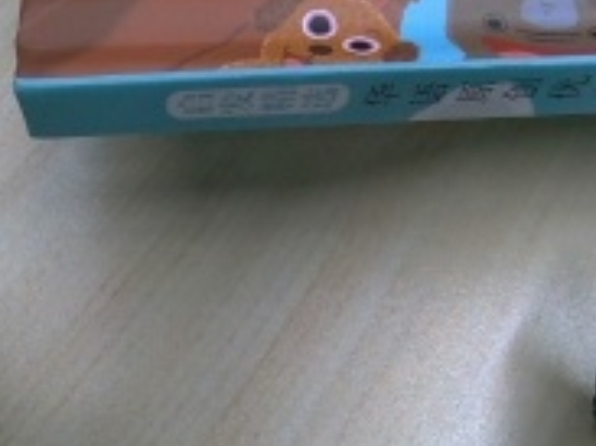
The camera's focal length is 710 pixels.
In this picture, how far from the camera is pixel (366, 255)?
It's 111 millimetres away.

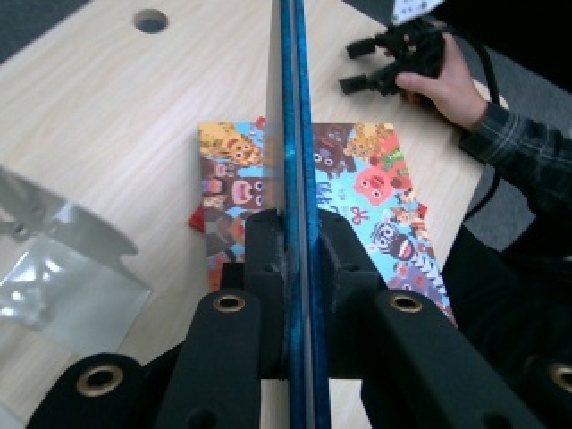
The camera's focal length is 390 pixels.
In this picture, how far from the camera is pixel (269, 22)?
It's 595 millimetres away.

